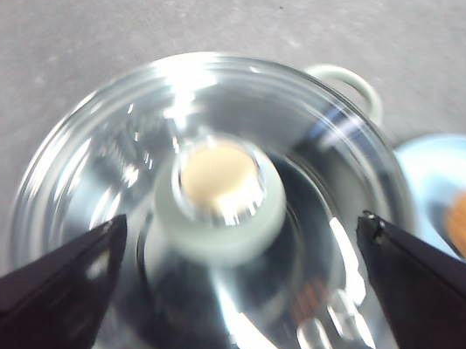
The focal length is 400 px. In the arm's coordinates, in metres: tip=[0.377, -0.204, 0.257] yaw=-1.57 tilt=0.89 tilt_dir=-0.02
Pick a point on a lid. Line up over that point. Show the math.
Lid: pixel (242, 170)
Spot straight below the gripper: (238, 318)
Offset right in the picture ≈ 0.001 m
Offset up in the picture ≈ 0.043 m
Picture right, in the arm's axes = (cos(yaw), sin(yaw)) = (cos(-1.57), sin(-1.57)) = (0.001, -1.000)
Picture up, in the arm's axes = (-sin(yaw), cos(yaw)) = (1.000, 0.001)
Move = offset right · picture right + offset up · picture up = 0.001 · (0.001, -1.000) + 0.043 · (1.000, 0.001) = (0.043, -0.001) m
New position = tip + move = (0.377, -0.204) + (0.043, -0.001) = (0.420, -0.205) m
Length of the move = √(0.043² + (-0.001)²) = 0.043 m
Lined up already (within 0.02 m)? 0.043 ≥ 0.02, so no
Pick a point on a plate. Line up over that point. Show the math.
Plate: pixel (442, 166)
Spot straight below the gripper: (238, 318)
Offset right in the picture ≈ 0.208 m
Offset up in the picture ≈ 0.142 m
Picture right, in the arm's axes = (cos(yaw), sin(yaw)) = (cos(-1.57), sin(-1.57)) = (0.001, -1.000)
Picture up, in the arm's axes = (-sin(yaw), cos(yaw)) = (1.000, 0.001)
Move = offset right · picture right + offset up · picture up = 0.208 · (0.001, -1.000) + 0.142 · (1.000, 0.001) = (0.142, -0.208) m
New position = tip + move = (0.377, -0.204) + (0.142, -0.208) = (0.519, -0.412) m
Length of the move = √(0.142² + (-0.208)²) = 0.252 m
Lined up already (within 0.02 m)? 0.252 ≥ 0.02, so no
